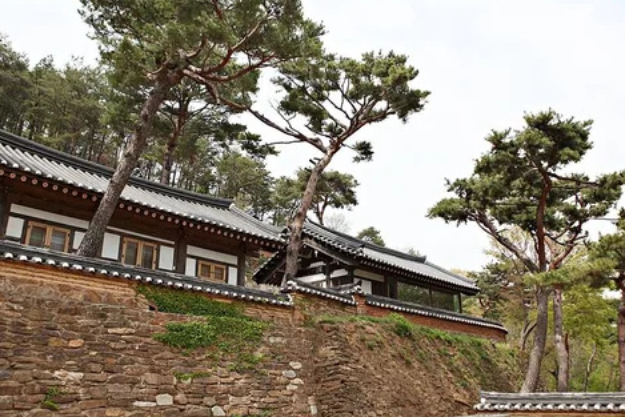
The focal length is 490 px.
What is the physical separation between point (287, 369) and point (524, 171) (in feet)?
35.5

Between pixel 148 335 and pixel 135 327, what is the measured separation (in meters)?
0.35

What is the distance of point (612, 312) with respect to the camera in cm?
2199

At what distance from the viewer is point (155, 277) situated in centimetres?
1179

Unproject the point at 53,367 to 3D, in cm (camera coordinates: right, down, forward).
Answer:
(-497, 305, 958)

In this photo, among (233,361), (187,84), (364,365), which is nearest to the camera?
(233,361)

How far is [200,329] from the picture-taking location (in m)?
12.0

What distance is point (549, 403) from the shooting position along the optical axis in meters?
13.0

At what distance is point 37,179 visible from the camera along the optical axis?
42.9ft

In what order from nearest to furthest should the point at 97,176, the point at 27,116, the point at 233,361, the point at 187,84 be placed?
the point at 233,361, the point at 97,176, the point at 187,84, the point at 27,116

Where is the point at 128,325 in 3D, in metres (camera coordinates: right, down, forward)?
(-4.04, 2.58, 10.91)

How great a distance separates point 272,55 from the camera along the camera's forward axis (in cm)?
1455

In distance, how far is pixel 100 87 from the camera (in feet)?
122

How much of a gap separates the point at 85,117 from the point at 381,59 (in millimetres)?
25656

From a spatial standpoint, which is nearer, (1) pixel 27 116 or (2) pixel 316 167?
(2) pixel 316 167

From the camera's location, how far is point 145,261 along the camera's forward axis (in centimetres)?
1605

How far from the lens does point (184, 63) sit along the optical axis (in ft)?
46.6

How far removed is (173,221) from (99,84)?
2632 centimetres

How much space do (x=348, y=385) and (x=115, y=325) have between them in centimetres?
654

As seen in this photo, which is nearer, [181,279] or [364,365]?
[181,279]

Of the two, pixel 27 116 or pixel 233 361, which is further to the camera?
pixel 27 116

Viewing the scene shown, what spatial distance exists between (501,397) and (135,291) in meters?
10.6

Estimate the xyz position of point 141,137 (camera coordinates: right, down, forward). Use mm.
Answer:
(-4827, -2000, 14015)
